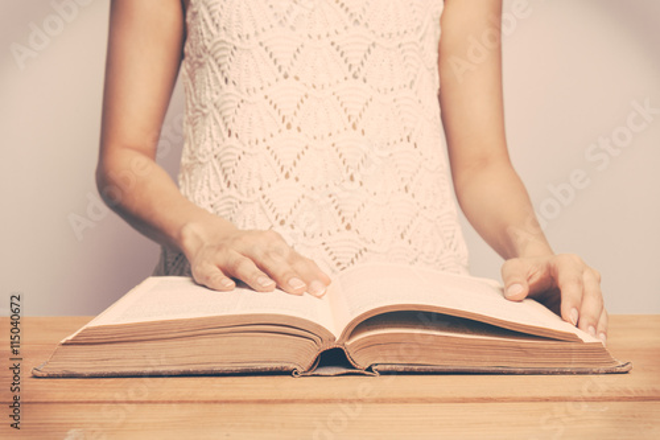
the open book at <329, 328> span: 0.43 m
